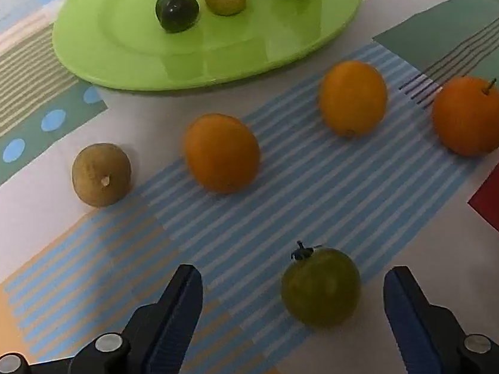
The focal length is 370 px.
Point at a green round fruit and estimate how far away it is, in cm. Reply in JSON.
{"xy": [321, 281], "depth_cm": 11.7}
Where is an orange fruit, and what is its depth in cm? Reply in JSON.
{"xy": [222, 152], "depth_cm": 14.2}
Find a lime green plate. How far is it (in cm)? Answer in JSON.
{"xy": [109, 39], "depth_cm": 20.4}
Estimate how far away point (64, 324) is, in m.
0.12
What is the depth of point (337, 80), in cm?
16.1
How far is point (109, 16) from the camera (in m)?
0.22
